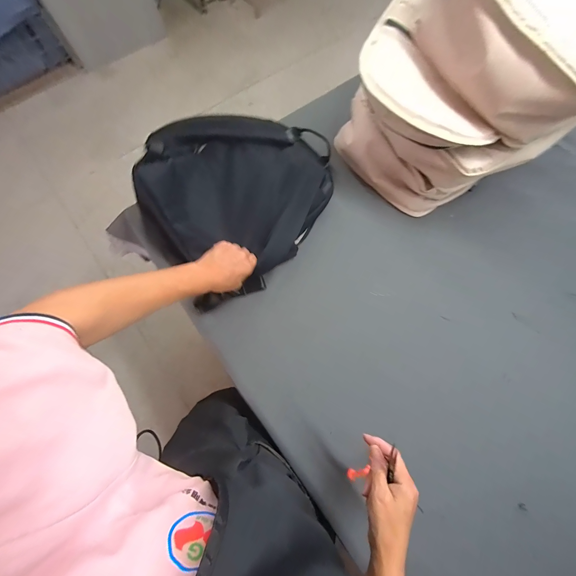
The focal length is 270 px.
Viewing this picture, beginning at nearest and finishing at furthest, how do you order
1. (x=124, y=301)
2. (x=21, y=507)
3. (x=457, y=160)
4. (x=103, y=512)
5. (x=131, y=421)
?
(x=21, y=507) < (x=103, y=512) < (x=131, y=421) < (x=124, y=301) < (x=457, y=160)

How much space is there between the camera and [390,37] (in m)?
0.443

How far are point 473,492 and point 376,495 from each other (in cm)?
47.8

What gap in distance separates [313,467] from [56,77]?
292.3 centimetres

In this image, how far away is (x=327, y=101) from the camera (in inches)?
27.90

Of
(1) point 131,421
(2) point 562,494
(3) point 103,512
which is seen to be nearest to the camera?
(3) point 103,512

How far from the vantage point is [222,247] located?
444mm

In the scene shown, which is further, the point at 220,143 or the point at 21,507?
the point at 220,143

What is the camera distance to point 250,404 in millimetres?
509

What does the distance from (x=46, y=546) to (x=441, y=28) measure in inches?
26.54

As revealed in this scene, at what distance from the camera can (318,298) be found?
54.5cm

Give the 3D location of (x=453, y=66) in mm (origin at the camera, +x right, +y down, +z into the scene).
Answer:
(248, -331, 406)

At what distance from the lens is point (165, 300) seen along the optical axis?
0.353 metres

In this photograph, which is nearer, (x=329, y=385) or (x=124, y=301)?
(x=124, y=301)

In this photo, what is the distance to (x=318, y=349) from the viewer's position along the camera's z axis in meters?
0.535

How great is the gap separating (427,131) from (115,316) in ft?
1.681

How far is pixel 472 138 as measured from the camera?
0.422 meters

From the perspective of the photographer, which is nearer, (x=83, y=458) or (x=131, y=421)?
(x=83, y=458)

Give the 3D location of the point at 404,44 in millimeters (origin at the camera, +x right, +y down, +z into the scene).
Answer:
(189, -397, 442)

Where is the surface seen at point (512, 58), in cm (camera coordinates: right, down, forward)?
(28.6, -29.3, 34.6)

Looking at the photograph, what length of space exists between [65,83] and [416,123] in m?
2.540

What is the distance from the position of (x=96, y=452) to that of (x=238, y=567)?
13.1 centimetres

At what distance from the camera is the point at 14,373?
19.4 centimetres
